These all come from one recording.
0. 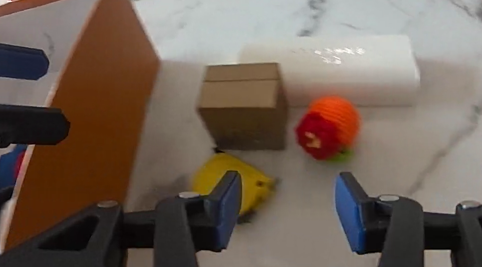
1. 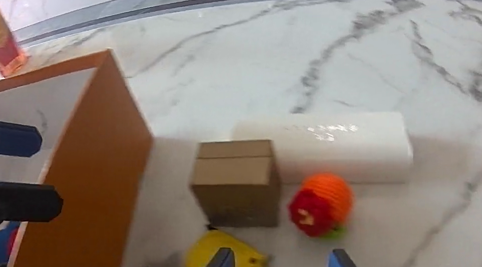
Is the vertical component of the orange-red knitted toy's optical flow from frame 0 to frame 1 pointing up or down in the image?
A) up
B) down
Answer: B) down
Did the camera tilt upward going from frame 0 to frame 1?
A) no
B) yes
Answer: B) yes
